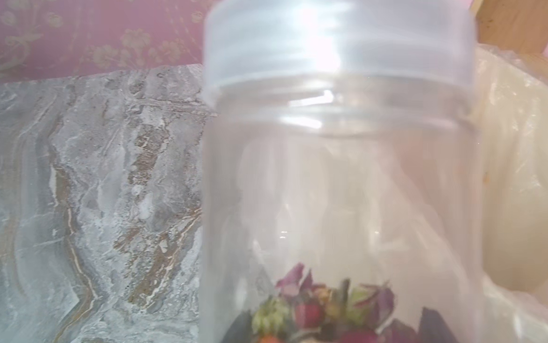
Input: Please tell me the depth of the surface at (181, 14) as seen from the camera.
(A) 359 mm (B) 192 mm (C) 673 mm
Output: (C)
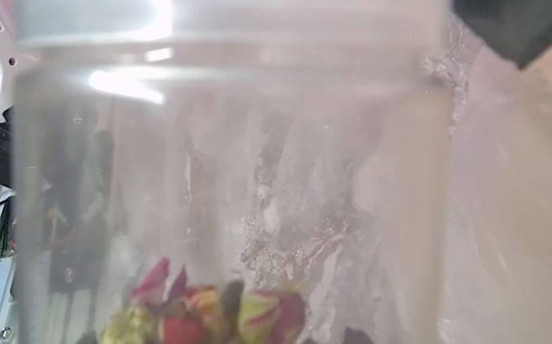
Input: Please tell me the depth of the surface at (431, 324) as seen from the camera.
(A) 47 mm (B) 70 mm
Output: (B)
